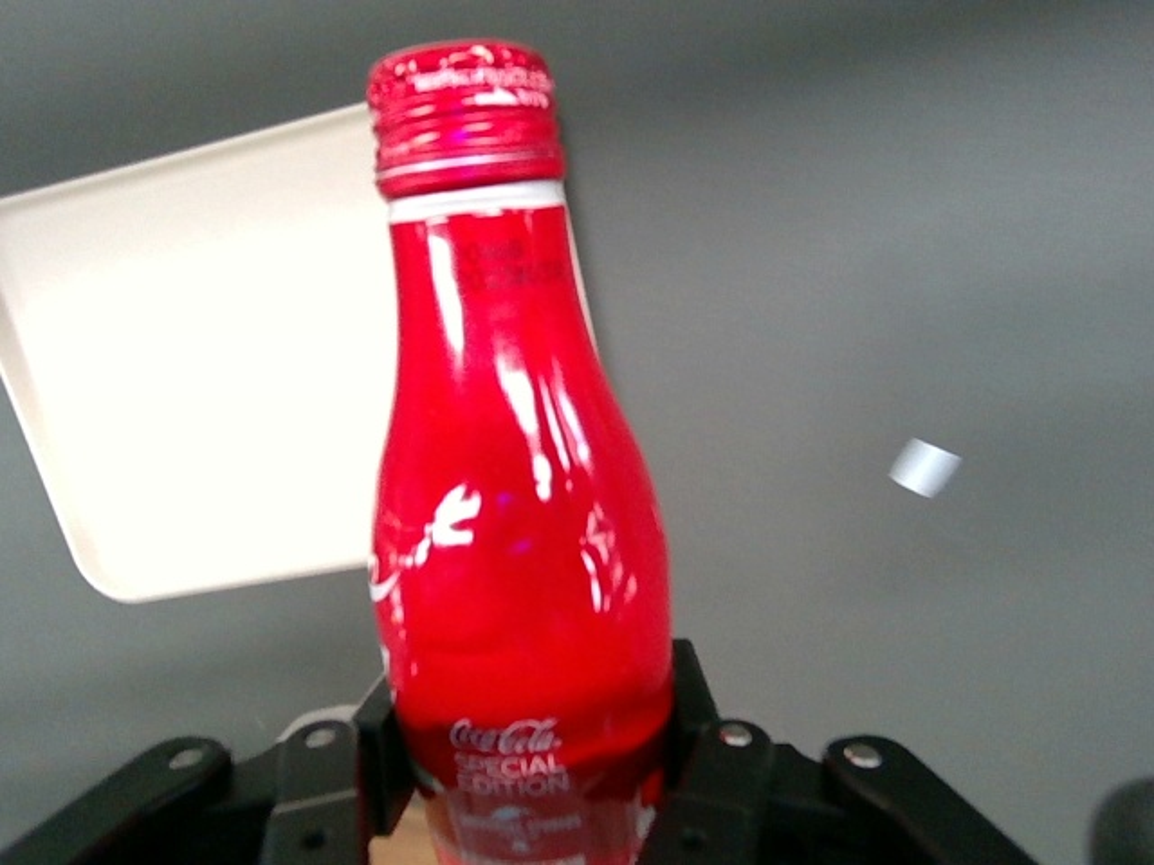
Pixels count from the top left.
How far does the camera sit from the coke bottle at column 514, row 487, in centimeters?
10.7
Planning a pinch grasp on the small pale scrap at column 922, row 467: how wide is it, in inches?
1.3
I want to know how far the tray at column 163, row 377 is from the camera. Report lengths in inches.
17.7
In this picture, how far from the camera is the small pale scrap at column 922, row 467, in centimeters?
40.8
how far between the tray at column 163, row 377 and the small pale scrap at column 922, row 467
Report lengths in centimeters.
47.8
